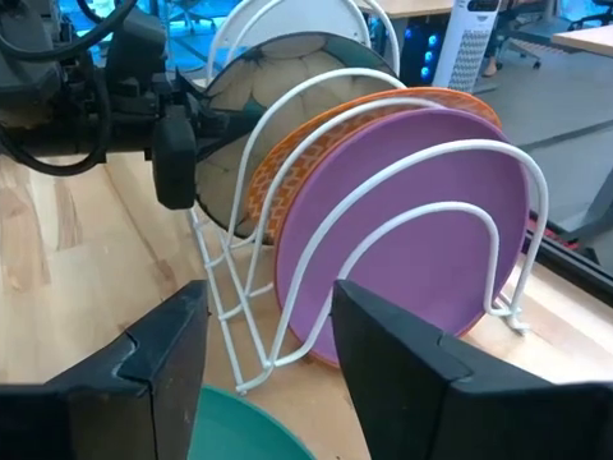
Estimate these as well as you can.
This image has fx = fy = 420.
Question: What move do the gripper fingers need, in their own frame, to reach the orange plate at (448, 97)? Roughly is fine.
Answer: Right by 0.12m, up by 0.04m, forward by 0.19m.

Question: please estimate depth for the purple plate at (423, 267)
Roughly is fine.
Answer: 0.31m.

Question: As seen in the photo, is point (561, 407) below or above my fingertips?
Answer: Below.

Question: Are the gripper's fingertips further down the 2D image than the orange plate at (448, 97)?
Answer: Yes.

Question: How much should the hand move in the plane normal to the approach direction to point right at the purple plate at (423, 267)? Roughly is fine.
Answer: Right by 0.12m, down by 0.08m.

